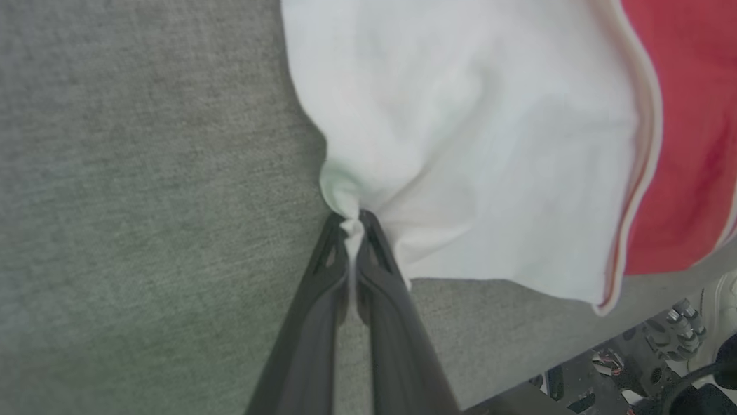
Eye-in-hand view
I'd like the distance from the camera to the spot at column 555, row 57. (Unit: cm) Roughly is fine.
10
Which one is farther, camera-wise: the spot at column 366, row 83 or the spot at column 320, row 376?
spot at column 366, row 83
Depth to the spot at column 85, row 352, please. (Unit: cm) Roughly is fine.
8
